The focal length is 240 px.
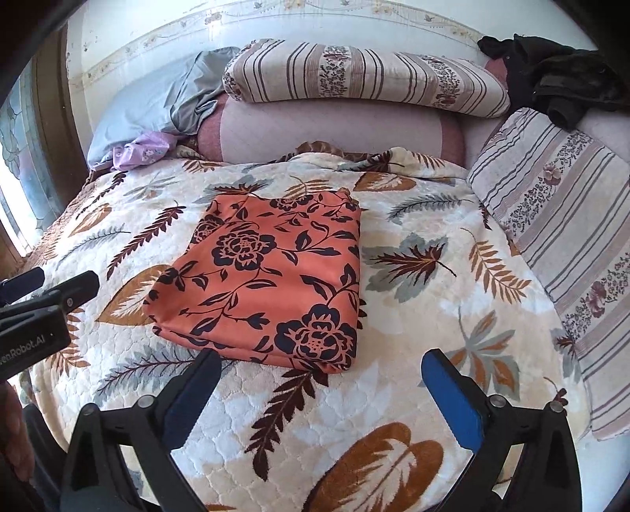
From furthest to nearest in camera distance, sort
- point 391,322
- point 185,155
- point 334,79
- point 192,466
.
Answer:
1. point 185,155
2. point 334,79
3. point 391,322
4. point 192,466

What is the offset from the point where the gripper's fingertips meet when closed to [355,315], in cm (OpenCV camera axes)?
(3.5, 0.2, 10.9)

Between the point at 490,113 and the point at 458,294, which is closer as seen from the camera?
the point at 458,294

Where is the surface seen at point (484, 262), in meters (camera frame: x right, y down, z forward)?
(0.295, -0.027, 0.360)

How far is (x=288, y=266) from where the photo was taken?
27.9cm

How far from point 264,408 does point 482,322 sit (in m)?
0.295

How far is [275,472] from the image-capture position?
0.166m

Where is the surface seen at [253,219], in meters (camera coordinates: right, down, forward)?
(-0.098, -0.084, 0.340)

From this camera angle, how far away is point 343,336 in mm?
219

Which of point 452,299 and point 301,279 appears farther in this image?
point 452,299

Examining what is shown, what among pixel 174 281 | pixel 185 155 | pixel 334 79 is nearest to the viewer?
pixel 174 281

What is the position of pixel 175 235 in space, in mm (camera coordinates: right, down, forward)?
(-261, -76, 375)

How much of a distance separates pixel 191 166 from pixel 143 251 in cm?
33.6

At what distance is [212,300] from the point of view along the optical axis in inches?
9.54

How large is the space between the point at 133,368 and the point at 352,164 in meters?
0.591

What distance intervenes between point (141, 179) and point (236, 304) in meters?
0.593

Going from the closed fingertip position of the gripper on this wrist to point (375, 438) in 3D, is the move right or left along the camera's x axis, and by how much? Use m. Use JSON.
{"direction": "right", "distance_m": 0.052}

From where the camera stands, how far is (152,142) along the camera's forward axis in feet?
1.637

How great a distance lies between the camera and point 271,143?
1.867ft

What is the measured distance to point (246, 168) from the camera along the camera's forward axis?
21.88 inches

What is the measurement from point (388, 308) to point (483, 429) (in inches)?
9.83

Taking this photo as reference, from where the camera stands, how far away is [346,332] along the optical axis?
22.2cm

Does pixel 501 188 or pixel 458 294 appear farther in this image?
pixel 501 188

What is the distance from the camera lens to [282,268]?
278 millimetres

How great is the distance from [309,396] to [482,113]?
780 millimetres

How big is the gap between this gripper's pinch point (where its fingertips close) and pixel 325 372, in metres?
0.117

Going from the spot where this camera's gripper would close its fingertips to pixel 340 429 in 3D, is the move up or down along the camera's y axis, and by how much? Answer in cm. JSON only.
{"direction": "down", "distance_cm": 10.7}
